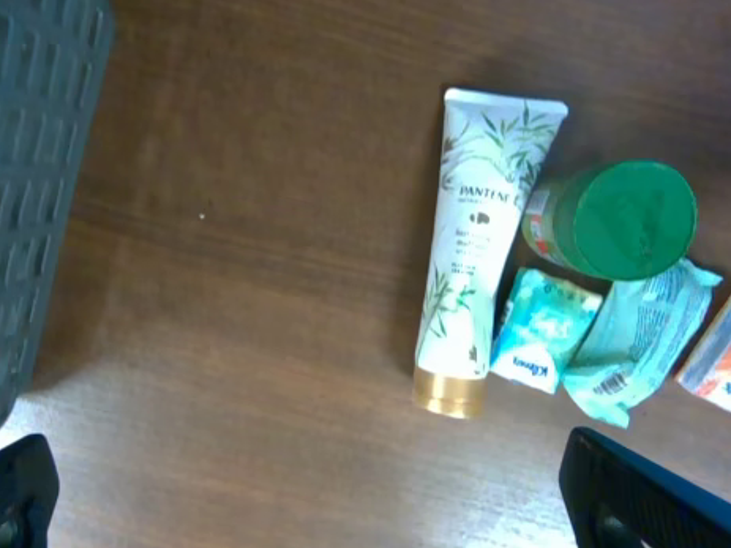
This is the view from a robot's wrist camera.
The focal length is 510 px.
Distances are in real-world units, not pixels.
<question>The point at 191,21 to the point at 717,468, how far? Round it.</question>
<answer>50 cm</answer>
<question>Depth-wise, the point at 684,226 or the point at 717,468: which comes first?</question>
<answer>The point at 684,226</answer>
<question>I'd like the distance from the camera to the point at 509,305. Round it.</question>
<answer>35 cm</answer>
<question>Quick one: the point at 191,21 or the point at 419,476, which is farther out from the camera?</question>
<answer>The point at 419,476</answer>
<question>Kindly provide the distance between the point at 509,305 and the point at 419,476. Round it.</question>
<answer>15 cm</answer>
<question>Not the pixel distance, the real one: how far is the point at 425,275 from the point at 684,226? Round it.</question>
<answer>15 cm</answer>
